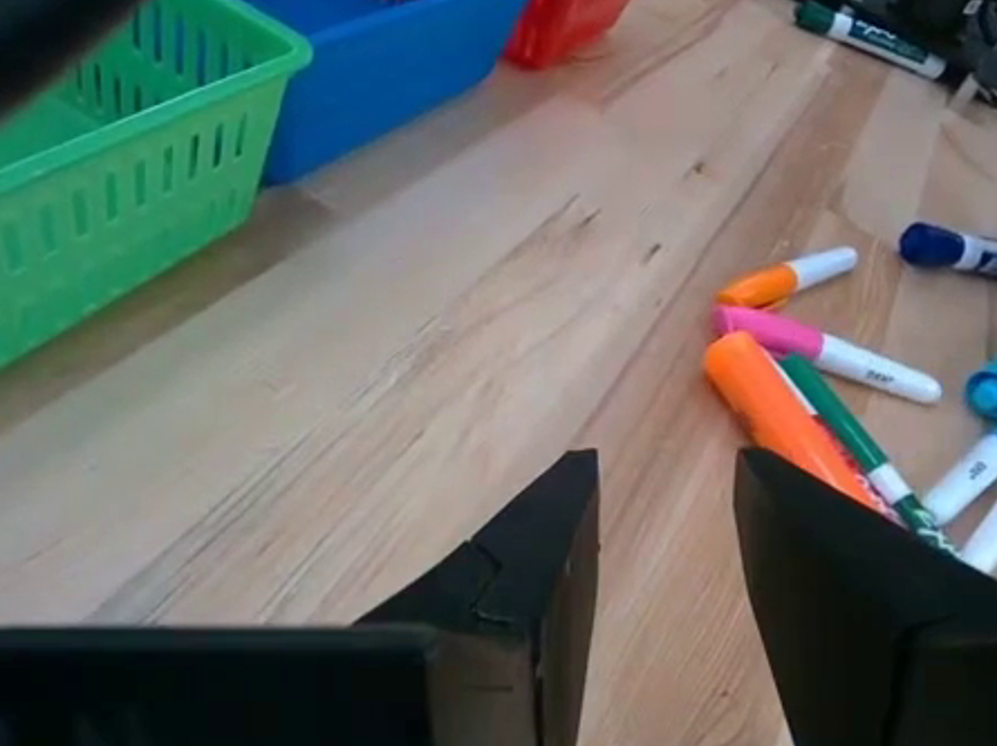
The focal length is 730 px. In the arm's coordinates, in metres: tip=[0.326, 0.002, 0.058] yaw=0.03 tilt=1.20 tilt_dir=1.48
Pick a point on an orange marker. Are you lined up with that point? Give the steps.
Orange marker: pixel (740, 366)
Spot straight below the gripper: (558, 673)
Offset right in the image ≈ 0.048 m
Offset up in the image ≈ 0.094 m
Image right, in the arm's axes = (cos(yaw), sin(yaw)) = (cos(0.03), sin(0.03)) = (1.000, 0.030)
Image up, in the arm's axes = (-sin(yaw), cos(yaw)) = (-0.030, 1.000)
Move = offset right × image right + offset up × image up = 0.048 × (1.000, 0.030) + 0.094 × (-0.030, 1.000) = (0.045, 0.095) m
New position = tip + move = (0.326, 0.002) + (0.045, 0.095) = (0.371, 0.097) m
Length of the move = √(0.045² + 0.095²) = 0.105 m
Lined up (within 0.02 m)? 0.105 ≥ 0.02, so no
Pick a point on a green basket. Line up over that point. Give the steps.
Green basket: pixel (92, 191)
Spot straight below the gripper: (558, 673)
Offset right in the image ≈ -0.111 m
Offset up in the image ≈ 0.057 m
Image right, in the arm's axes = (cos(yaw), sin(yaw)) = (cos(0.03), sin(0.03)) = (1.000, 0.030)
Image up, in the arm's axes = (-sin(yaw), cos(yaw)) = (-0.030, 1.000)
Move = offset right × image right + offset up × image up = -0.111 × (1.000, 0.030) + 0.057 × (-0.030, 1.000) = (-0.113, 0.054) m
New position = tip + move = (0.326, 0.002) + (-0.113, 0.054) = (0.213, 0.056) m
Length of the move = √((-0.113)² + 0.054²) = 0.125 m
Lined up before the move (within 0.02 m)? 0.125 ≥ 0.02, so no
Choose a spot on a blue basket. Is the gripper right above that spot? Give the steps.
Blue basket: pixel (406, 14)
Spot straight below the gripper: (558, 673)
Offset right in the image ≈ -0.072 m
Offset up in the image ≈ 0.158 m
Image right, in the arm's axes = (cos(yaw), sin(yaw)) = (cos(0.03), sin(0.03)) = (1.000, 0.030)
Image up, in the arm's axes = (-sin(yaw), cos(yaw)) = (-0.030, 1.000)
Move = offset right × image right + offset up × image up = -0.072 × (1.000, 0.030) + 0.158 × (-0.030, 1.000) = (-0.077, 0.156) m
New position = tip + move = (0.326, 0.002) + (-0.077, 0.156) = (0.249, 0.158) m
Length of the move = √((-0.077)² + 0.156²) = 0.174 m
Lined up (within 0.02 m)? 0.174 ≥ 0.02, so no
